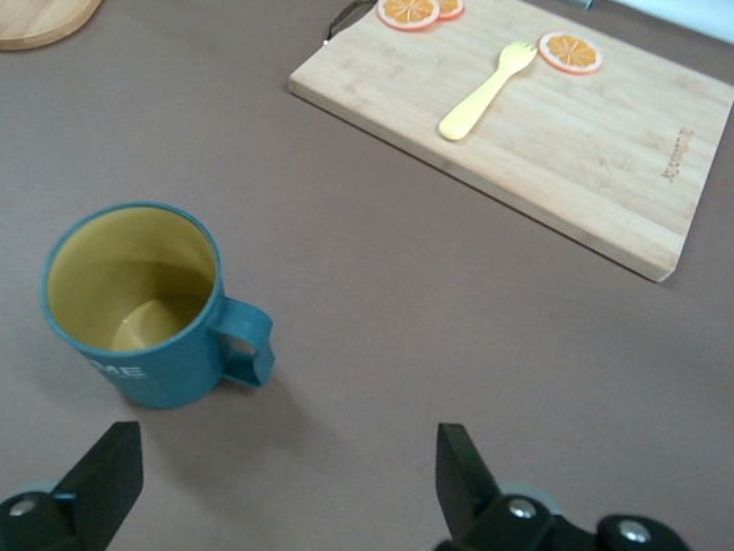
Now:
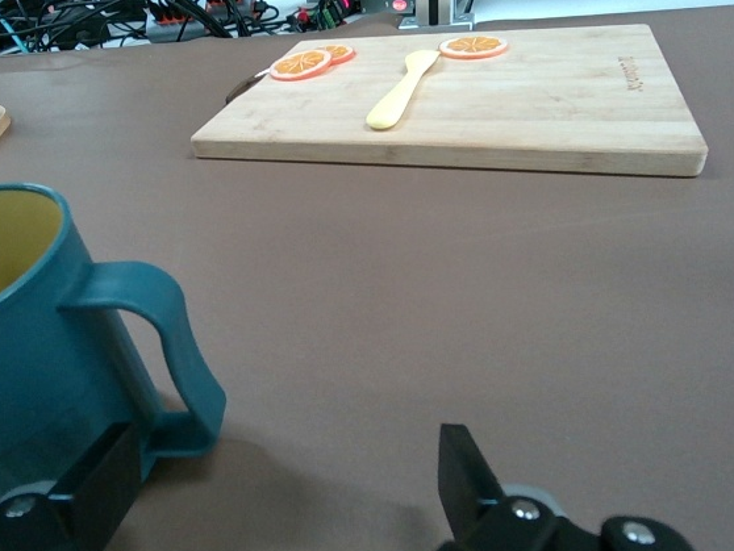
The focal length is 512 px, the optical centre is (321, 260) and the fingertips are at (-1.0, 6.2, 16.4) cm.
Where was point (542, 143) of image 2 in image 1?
[562, 211]
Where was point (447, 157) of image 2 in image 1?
[488, 188]
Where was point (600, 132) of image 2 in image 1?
[611, 218]
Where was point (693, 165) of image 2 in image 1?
[658, 276]
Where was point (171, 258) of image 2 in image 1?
[253, 204]
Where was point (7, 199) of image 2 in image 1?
[168, 220]
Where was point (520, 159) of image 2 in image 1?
[540, 215]
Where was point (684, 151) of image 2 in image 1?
[656, 265]
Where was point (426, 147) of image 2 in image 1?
[475, 174]
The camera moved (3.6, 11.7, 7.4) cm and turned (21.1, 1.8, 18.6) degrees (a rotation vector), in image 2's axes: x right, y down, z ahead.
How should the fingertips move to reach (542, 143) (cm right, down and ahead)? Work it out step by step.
Match in image 1: (562, 211)
Lens distortion: small
Corrected for the turn = (562, 211) rotated by (-21.1, -1.8, -18.6) degrees = (547, 326)
Disparity in y = 326 - 143 = 183 px
Pixels from centre = 326 - 260 = 66 px
Depth = (focal length * move down - pixels from centre * move ahead) / disparity = (512 * 11.7 - 66 * 7.4) / 183 = (5990.4 - 488.4) / 183 = 5502 / 183 = 30.1 cm
Right of the camera = (x - centre x) * depth / focal length = (542 - 321) * 30.1 / 512 = 13.0 cm
Down from the camera = (y - centre y) * depth / focal length = (143 - 260) * 30.1 / 512 = -6.9 cm
From the fingertips = (right, down, depth) - fingertips = (13.0, -6.9, 30.1) - (-1.0, 6.2, 16.4) = (14.0, -13.1, 13.7) cm
Between the fingers? no
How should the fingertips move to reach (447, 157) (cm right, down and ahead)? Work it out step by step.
Match in image 1: (488, 188)
Lens distortion: small
Corrected for the turn = (488, 188) rotated by (-21.1, -1.8, -18.6) degrees = (469, 328)
Disparity in y = 328 - 157 = 171 px
Pixels from centre = 328 - 260 = 68 px
Depth = (focal length * move down - pixels from centre * move ahead) / disparity = (512 * 11.7 - 68 * 7.4) / 171 = (5990.4 - 503.2) / 171 = 5487.2 / 171 = 32.1 cm
Right of the camera = (x - centre x) * depth / focal length = (447 - 321) * 32.1 / 512 = 7.9 cm
Down from the camera = (y - centre y) * depth / focal length = (157 - 260) * 32.1 / 512 = -6.5 cm
From the fingertips = (right, down, depth) - fingertips = (7.9, -6.5, 32.1) - (-1.0, 6.2, 16.4) = (8.9, -12.7, 15.7) cm
Between the fingers? no
